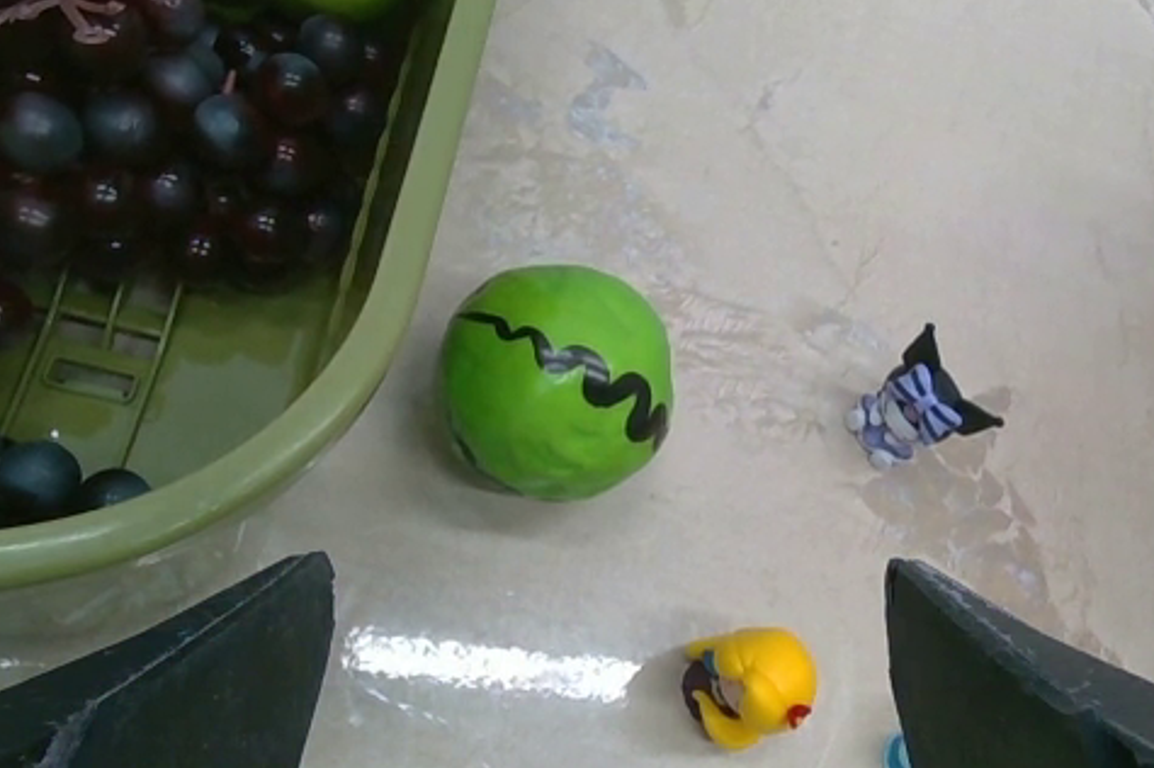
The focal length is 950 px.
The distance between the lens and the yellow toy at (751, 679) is 30.7 cm.
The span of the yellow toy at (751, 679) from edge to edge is 3.4 cm.
